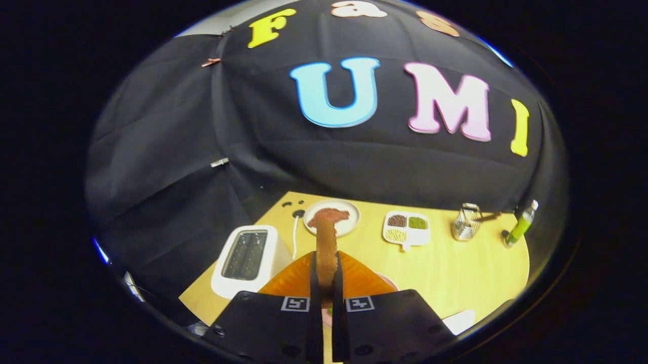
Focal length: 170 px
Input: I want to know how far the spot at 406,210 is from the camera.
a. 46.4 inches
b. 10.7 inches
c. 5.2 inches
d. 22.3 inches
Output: d
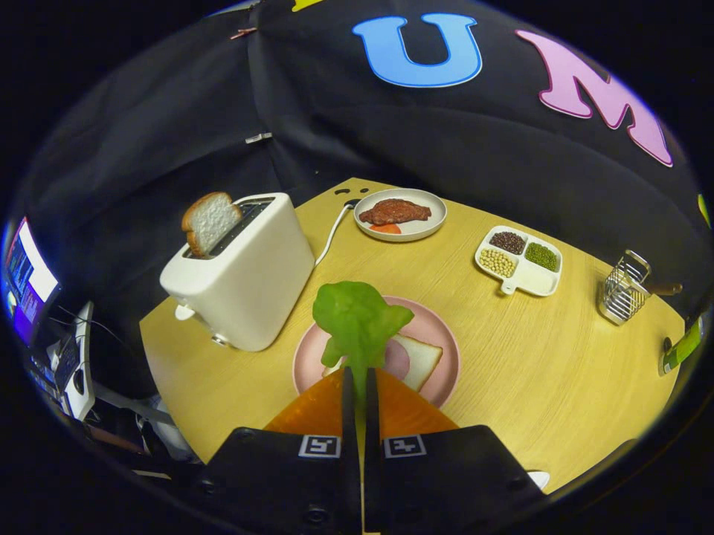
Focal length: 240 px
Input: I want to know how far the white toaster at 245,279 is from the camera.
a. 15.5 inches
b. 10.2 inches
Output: b
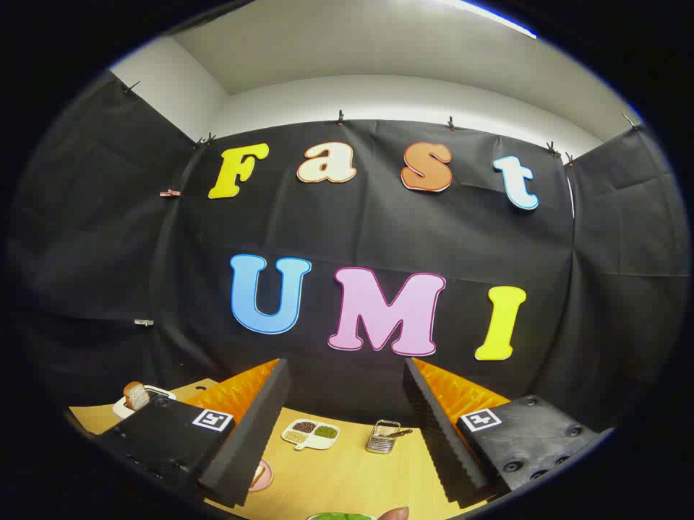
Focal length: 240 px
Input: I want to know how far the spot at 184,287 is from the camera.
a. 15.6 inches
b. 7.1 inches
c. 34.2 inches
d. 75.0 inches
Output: c
